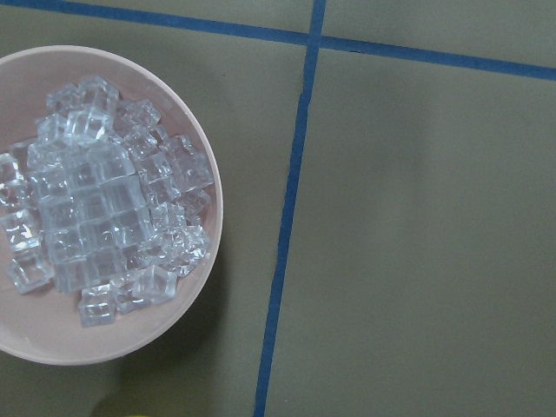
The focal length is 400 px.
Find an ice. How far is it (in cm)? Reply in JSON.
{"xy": [97, 304], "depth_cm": 30.3}
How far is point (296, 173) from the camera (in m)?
0.344
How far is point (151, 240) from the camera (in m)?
0.298
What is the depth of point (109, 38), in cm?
34.3
